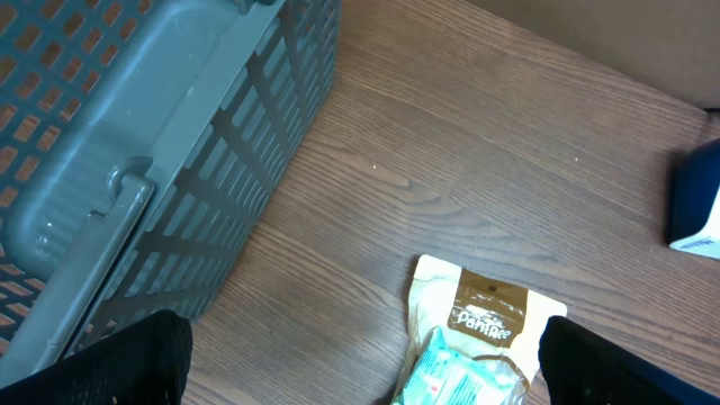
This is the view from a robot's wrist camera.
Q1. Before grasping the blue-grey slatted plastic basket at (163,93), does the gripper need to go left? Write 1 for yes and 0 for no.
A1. 1

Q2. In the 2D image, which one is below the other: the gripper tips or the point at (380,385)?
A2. the point at (380,385)

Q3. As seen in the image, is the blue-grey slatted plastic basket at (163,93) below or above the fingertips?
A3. above

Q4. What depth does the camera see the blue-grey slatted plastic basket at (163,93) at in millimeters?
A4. 427mm

